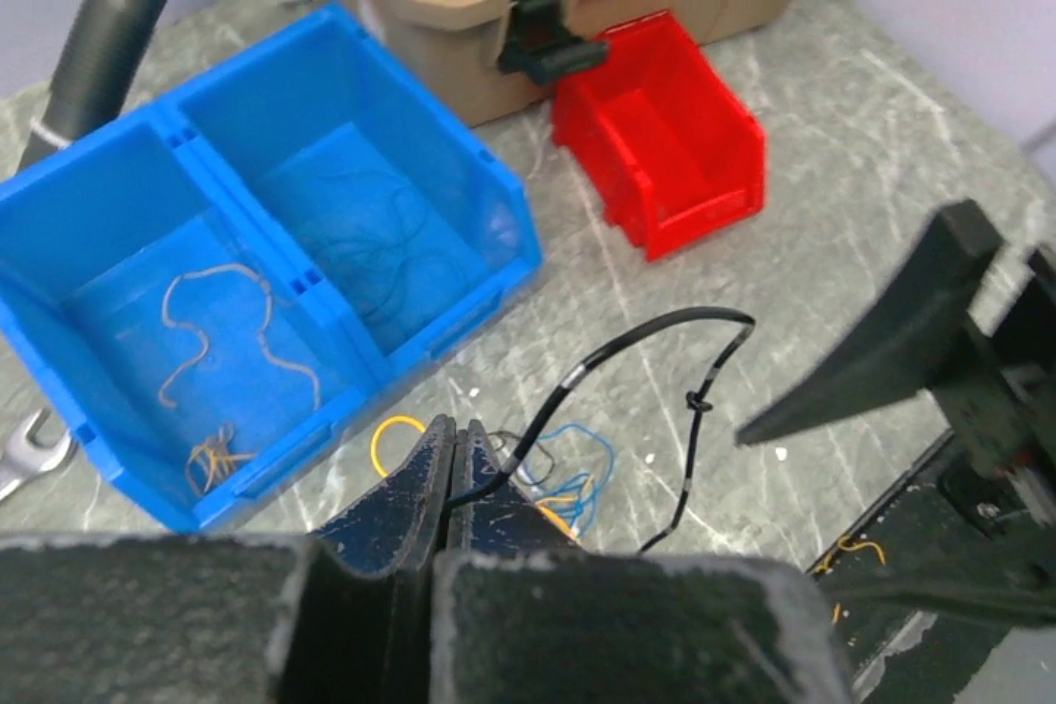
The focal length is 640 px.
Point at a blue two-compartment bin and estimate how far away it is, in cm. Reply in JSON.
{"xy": [292, 201], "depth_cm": 52.3}
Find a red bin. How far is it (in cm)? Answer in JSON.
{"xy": [663, 135], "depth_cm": 58.4}
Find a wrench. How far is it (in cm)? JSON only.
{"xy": [28, 461], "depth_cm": 43.3}
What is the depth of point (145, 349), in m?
0.468
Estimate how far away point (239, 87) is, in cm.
44.4
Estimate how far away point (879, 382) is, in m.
0.229
